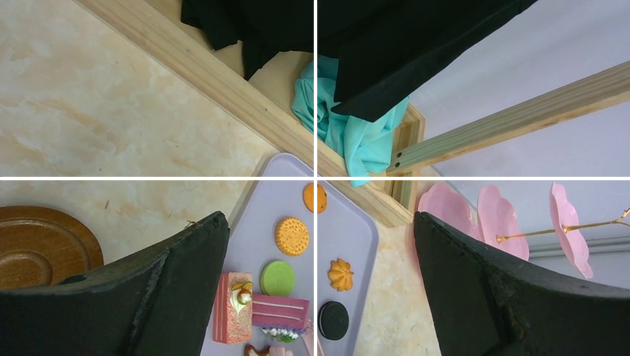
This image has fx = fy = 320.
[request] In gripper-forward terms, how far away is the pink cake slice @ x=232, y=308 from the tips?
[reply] 0.8 in
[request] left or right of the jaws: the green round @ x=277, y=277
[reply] Left
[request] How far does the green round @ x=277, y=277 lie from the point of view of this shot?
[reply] 14.9 in
